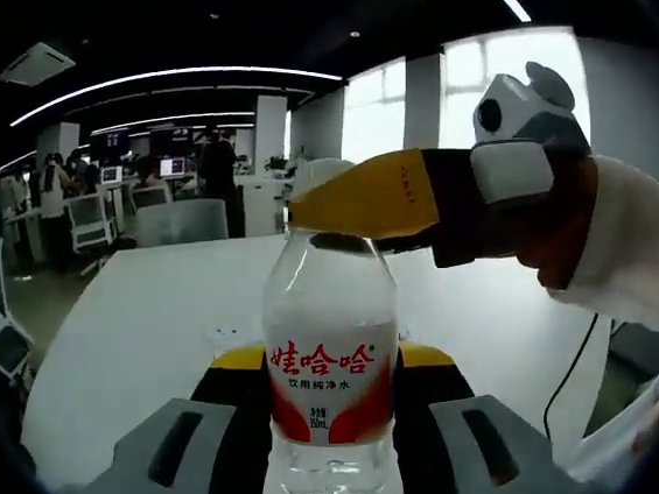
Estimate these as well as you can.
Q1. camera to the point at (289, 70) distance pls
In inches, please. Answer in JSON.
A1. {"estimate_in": 125.4}

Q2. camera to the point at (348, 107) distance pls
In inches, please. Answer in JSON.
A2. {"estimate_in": 158.1}

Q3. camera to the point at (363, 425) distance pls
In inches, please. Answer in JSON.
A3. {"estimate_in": 3.0}

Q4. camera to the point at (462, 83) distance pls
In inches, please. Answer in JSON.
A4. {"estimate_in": 78.0}

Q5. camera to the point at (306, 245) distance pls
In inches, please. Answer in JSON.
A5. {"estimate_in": 3.6}

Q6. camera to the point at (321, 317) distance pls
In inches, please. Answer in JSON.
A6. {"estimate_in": 2.9}

